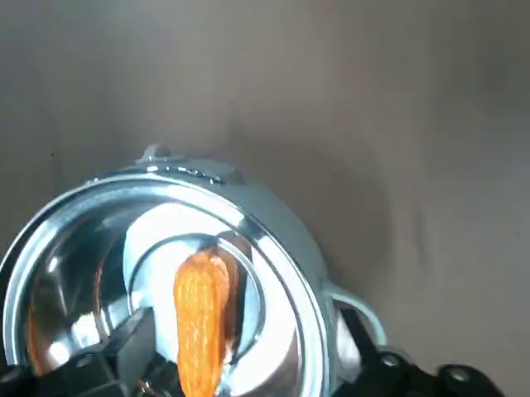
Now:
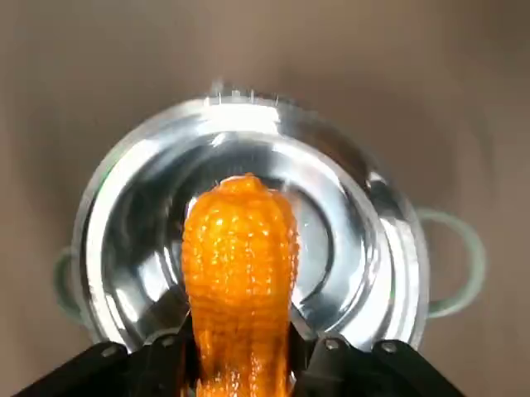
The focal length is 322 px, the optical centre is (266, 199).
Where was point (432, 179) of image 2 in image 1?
[378, 246]
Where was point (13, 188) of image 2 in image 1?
out of view
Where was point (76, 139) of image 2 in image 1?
[30, 165]
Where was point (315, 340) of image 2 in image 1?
on the gripper
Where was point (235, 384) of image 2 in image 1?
out of view
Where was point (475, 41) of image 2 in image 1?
[425, 120]
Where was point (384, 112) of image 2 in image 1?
[337, 176]
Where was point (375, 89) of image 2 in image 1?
[330, 153]
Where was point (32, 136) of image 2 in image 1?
out of view
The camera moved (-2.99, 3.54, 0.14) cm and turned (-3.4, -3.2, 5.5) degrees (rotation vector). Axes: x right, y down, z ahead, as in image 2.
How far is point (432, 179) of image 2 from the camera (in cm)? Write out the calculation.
Same point in image 1: (378, 246)
Lens distortion: small
Corrected for the turn = (378, 246) rotated by (3.4, 3.2, -5.5) degrees = (401, 215)
Disparity in y = 215 - 179 = 36 px
Pixels from centre = 215 - 199 = 16 px
Depth = (focal length * move down - pixels from centre * move ahead) / disparity = (322 * 3.54 - 16 * 0.14) / 36 = (1139.88 - 2.24) / 36 = 1137.64 / 36 = 31.6 cm
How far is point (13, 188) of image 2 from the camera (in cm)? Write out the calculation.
Same point in image 1: out of view, so can't triangulate
Depth by eye: about 40.0 cm
